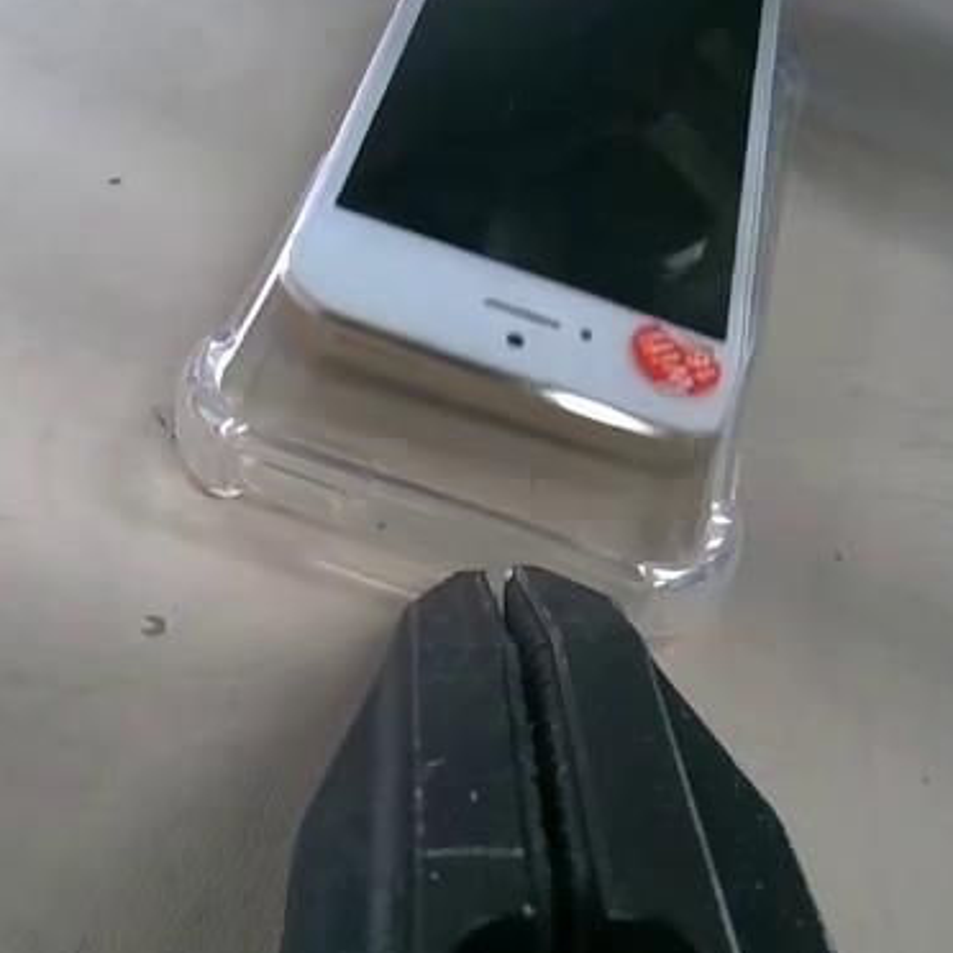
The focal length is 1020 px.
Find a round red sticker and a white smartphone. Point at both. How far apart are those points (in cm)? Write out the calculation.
Round red sticker: at (677, 367), depth ≈ 11.0 cm
White smartphone: at (536, 201), depth ≈ 11.9 cm
Difference across the image ≈ 2.6 cm
Depth difference = 11.9 − 11.0 = 0.9 cm
Distance = √(difference across the image² + depth difference²) = √(2.6² + 0.9²) = 2.8 cm
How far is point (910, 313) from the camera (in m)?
0.14
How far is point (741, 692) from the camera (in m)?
0.11
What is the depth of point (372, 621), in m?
0.10
